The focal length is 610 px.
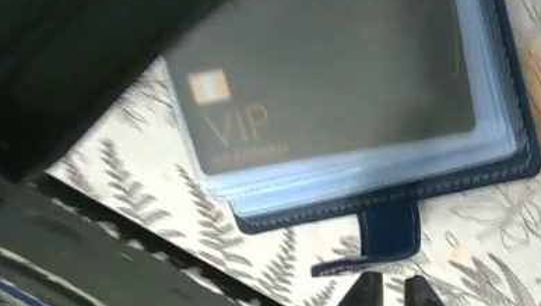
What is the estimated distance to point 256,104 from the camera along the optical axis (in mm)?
200

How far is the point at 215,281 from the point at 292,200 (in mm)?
55

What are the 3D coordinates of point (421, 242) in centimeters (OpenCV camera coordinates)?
(5.0, 3.0, 19.6)

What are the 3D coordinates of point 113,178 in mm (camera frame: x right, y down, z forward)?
(-56, 10, 241)

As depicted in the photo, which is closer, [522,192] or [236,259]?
[522,192]

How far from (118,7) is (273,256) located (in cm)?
10.2

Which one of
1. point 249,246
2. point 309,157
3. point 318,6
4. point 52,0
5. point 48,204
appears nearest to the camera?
point 52,0

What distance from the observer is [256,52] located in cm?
19.4

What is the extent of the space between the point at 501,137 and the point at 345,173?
0.052m

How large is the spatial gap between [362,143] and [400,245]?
0.037 meters

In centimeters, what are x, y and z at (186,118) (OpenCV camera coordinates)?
(-2.7, -1.1, 21.3)

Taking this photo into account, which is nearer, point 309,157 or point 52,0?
point 52,0

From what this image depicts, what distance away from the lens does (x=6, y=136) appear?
165 millimetres

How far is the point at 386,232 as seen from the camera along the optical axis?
197 mm

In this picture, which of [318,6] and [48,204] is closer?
[318,6]

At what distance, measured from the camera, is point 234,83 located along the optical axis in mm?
201

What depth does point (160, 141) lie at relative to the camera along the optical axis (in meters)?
0.225

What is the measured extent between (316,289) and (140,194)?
0.244 feet

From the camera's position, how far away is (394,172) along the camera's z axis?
0.189 metres

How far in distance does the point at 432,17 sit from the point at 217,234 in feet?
0.372

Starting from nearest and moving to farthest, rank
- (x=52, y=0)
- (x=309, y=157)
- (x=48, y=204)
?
(x=52, y=0) → (x=309, y=157) → (x=48, y=204)

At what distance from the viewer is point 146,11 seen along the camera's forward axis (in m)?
0.167

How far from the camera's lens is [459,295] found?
197 millimetres
